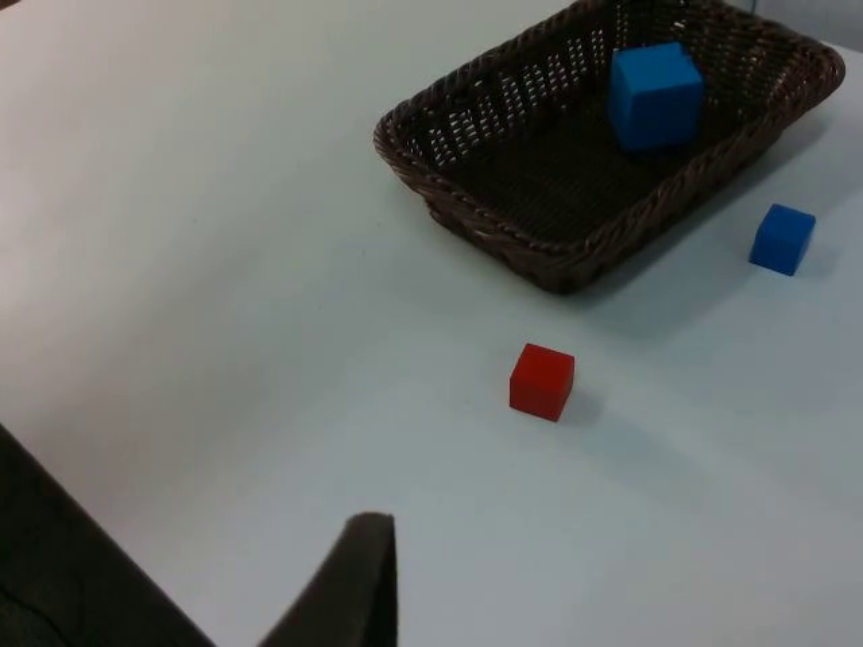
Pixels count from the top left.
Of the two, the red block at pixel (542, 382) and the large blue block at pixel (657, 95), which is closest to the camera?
red block
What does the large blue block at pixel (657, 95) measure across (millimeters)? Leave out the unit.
67
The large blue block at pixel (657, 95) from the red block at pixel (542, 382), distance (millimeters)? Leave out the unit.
237
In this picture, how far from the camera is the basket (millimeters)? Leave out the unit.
503
